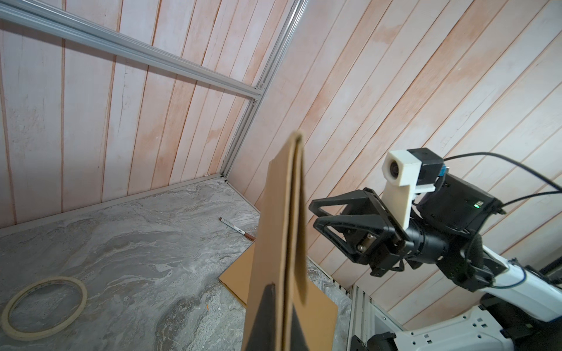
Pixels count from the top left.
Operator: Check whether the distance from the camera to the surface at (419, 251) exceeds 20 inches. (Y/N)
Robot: N
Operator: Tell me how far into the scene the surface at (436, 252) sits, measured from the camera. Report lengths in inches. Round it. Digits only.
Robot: 11
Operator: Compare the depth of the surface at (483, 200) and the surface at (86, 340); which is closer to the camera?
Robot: surface at (483, 200)
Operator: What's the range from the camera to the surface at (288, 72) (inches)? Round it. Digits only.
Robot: 29
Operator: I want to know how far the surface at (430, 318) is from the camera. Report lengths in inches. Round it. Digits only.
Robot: 27
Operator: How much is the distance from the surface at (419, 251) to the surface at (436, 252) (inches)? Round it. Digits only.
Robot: 1
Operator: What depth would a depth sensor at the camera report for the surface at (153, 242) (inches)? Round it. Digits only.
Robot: 19
